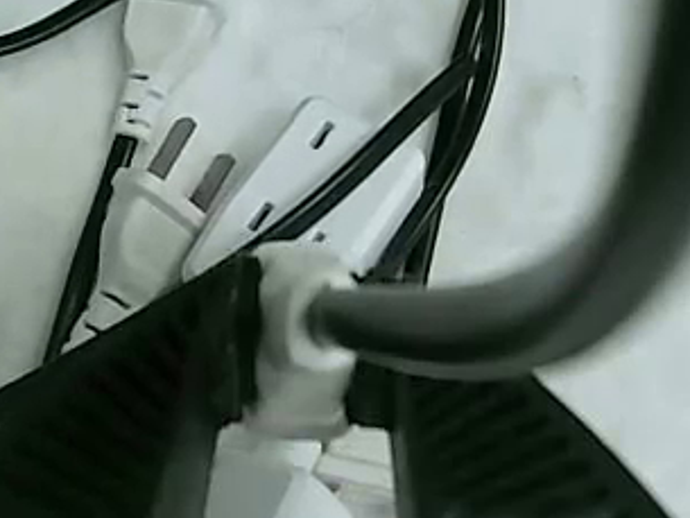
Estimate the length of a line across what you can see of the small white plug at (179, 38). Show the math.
Real size ≈ 2.2 cm
Endpoints: (122, 35), (215, 40)
Size in the image = √((215 − 122)² + (40 − 35)²) = 93 px
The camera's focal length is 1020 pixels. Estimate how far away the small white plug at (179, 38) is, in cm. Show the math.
Depth = focal length × real size ÷ size in the image = 1020 × 2.2 ÷ 93 = 24.1 cm
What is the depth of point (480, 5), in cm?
24.2
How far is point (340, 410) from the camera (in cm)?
12.1
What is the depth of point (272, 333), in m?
0.121
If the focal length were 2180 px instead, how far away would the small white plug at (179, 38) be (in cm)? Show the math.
Depth = focal length × real size ÷ size in the image = 2180 × 2.2 ÷ 93 = 51.6 cm
